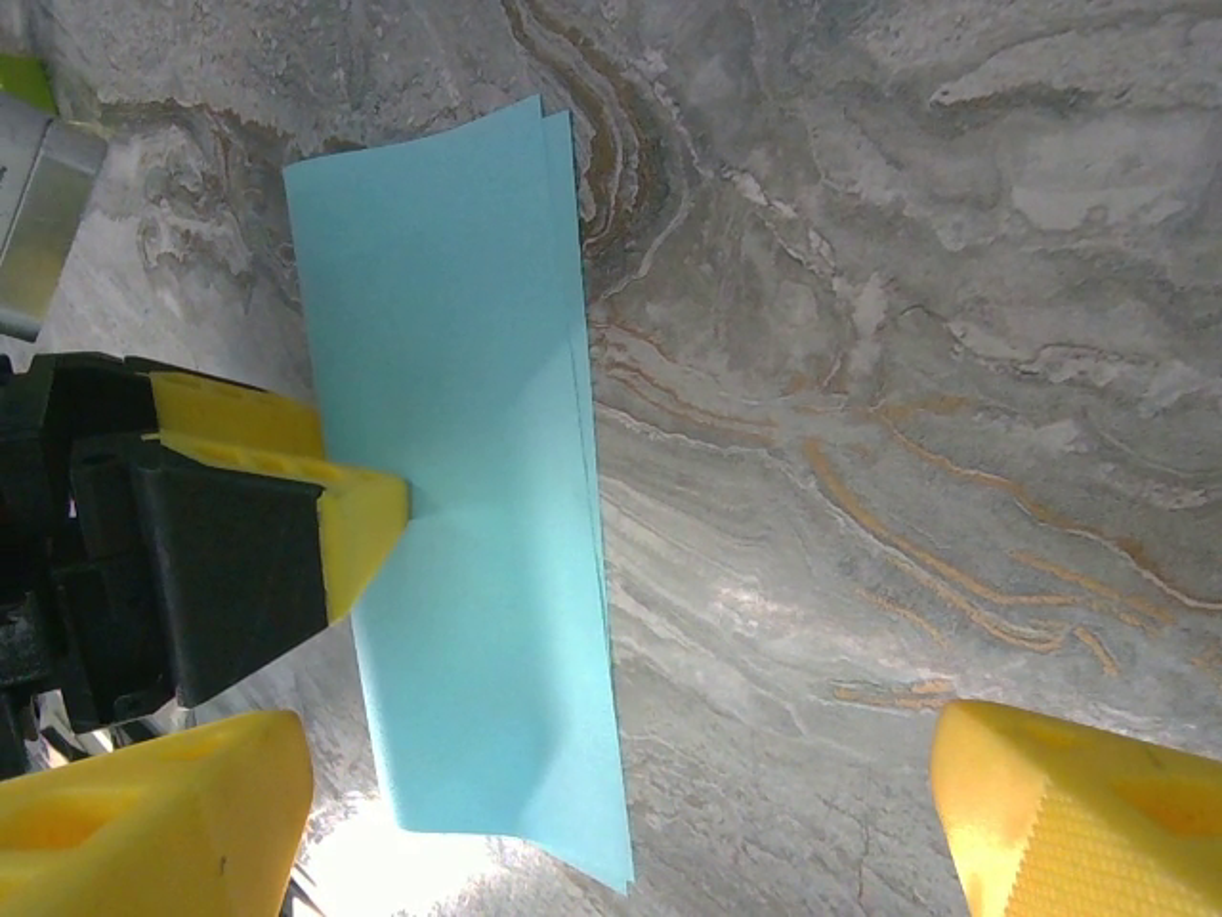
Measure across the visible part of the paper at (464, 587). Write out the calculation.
Actual size ≈ 20.5 cm
Endpoints: (426, 137), (485, 834)
Apparent size = sqrt((485 - 426)^2 + (834 - 137)^2) = 699 px
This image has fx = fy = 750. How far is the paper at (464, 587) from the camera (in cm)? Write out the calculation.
Distance = focal length * actual size / apparent size = 750 * 20.5 / 699 = 22.0 cm
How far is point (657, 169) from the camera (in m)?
0.150
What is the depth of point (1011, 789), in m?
0.077
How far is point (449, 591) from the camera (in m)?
0.216
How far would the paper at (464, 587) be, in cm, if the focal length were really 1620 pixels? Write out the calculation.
Distance = focal length * actual size / apparent size = 1620 * 20.5 / 699 = 47.5 cm
